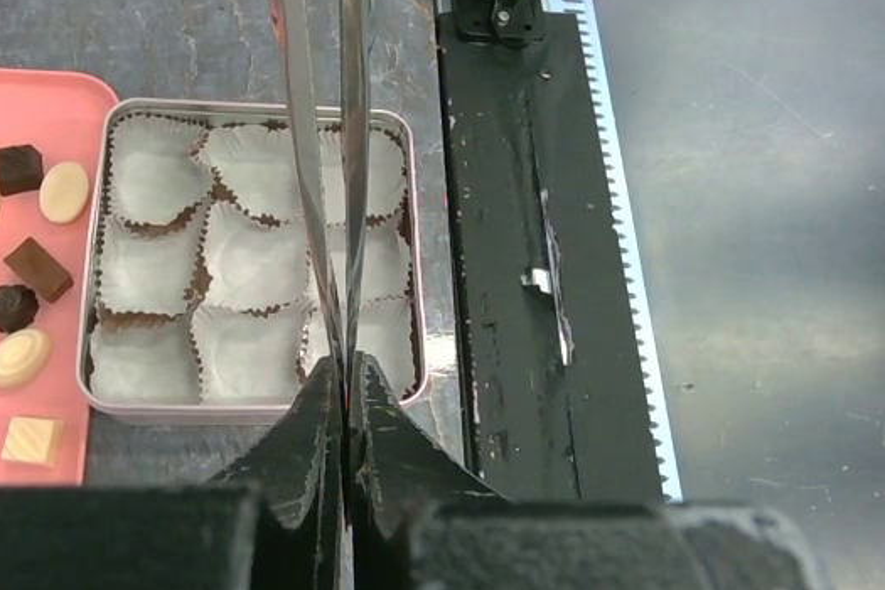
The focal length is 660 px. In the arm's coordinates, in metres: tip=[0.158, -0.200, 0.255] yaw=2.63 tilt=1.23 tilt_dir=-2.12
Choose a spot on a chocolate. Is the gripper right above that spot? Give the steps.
Chocolate: pixel (36, 268)
Going straight down, the gripper lands at: (313, 469)
Gap right in the image ~ -0.162 m
Gap up in the image ~ 0.110 m
Image right, in the arm's axes = (cos(yaw), sin(yaw)) = (cos(2.63), sin(2.63)) = (-0.872, 0.490)
Image up, in the arm's axes = (-sin(yaw), cos(yaw)) = (-0.490, -0.872)
Move = gap right * image right + gap up * image up = -0.162 * (-0.872, 0.490) + 0.110 * (-0.490, -0.872) = (0.087, -0.175) m
Target = tip + move = (0.158, -0.200) + (0.087, -0.175) = (0.245, -0.375) m
Length of the move = sqrt(0.087**2 + (-0.175)**2) = 0.195 m
Lined up (within 0.02 m)? 0.195 >= 0.02, so no
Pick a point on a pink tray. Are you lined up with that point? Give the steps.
Pink tray: pixel (51, 110)
Going straight down, the gripper lands at: (313, 469)
Gap right in the image ~ -0.177 m
Gap up in the image ~ 0.227 m
Image right, in the arm's axes = (cos(yaw), sin(yaw)) = (cos(2.63), sin(2.63)) = (-0.872, 0.490)
Image up, in the arm's axes = (-sin(yaw), cos(yaw)) = (-0.490, -0.872)
Move = gap right * image right + gap up * image up = -0.177 * (-0.872, 0.490) + 0.227 * (-0.490, -0.872) = (0.043, -0.285) m
Target = tip + move = (0.158, -0.200) + (0.043, -0.285) = (0.201, -0.485) m
Length of the move = sqrt(0.043**2 + (-0.285)**2) = 0.288 m
Lined up (within 0.02 m)? 0.288 >= 0.02, so no
